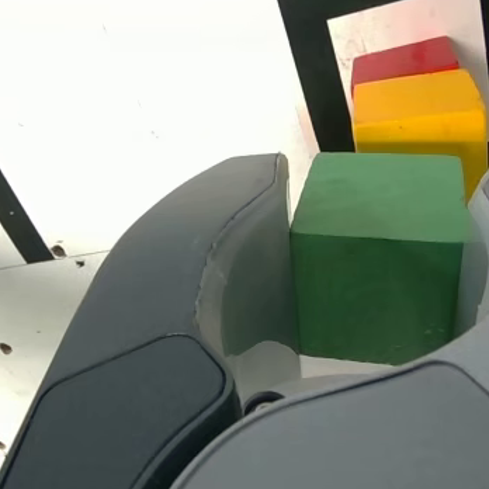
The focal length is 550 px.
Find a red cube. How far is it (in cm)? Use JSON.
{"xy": [403, 59], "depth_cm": 21.9}
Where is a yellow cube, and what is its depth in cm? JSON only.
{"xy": [419, 121], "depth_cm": 16.1}
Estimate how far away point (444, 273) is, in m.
0.111
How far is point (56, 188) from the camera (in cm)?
29.5
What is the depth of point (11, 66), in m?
0.261
